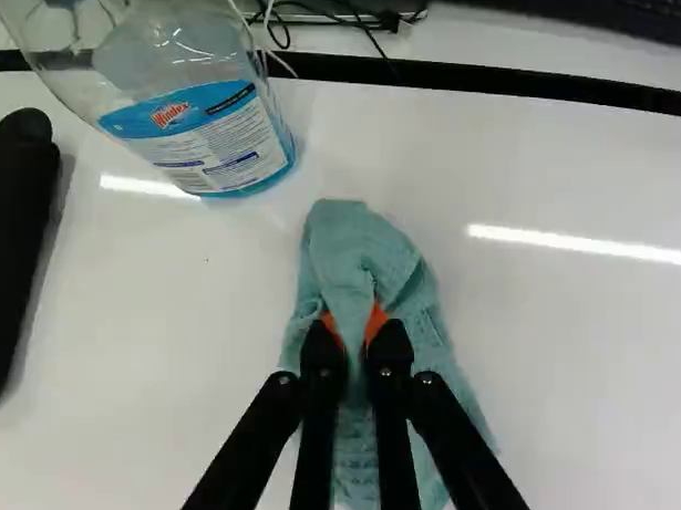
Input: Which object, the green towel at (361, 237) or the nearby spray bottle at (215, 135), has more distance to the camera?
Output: nearby spray bottle
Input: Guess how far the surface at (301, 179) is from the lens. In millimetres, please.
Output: 263
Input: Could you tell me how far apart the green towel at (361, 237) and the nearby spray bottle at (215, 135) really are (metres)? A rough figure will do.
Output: 0.12
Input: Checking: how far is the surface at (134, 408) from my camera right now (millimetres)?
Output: 231
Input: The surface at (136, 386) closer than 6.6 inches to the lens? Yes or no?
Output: No
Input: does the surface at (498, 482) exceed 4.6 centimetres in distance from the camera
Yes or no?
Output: Yes
